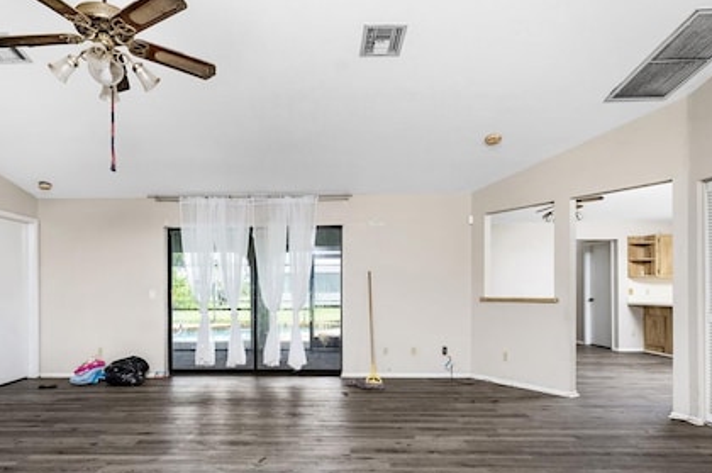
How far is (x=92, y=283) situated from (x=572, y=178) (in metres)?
5.66

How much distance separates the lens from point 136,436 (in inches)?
131

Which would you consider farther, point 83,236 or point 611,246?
point 611,246

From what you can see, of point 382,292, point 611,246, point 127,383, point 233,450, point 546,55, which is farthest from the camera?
point 611,246

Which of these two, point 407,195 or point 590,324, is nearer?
point 407,195

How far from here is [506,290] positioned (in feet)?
25.6

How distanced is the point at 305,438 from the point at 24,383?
3949mm

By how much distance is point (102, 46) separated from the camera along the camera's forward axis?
7.59 ft

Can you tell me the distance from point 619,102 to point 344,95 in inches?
91.7

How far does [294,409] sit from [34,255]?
398cm

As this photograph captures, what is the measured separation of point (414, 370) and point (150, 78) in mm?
4583

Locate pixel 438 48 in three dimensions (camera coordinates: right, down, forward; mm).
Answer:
(544, -1292, 3514)

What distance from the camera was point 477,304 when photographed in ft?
19.8

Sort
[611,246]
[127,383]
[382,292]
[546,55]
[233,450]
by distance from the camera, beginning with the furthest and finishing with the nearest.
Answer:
[611,246], [382,292], [127,383], [546,55], [233,450]

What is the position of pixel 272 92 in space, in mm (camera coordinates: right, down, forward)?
(-693, -1147, 3865)

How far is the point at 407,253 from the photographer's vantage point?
20.0 ft

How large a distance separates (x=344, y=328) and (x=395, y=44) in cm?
349

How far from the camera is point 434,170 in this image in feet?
18.0

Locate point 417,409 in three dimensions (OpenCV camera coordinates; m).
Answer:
(0.56, 1.62, 4.40)

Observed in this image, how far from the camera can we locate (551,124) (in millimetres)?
4668

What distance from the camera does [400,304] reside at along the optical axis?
19.7 ft

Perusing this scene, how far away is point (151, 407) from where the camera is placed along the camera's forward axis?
13.7 feet

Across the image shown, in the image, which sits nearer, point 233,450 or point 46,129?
point 233,450
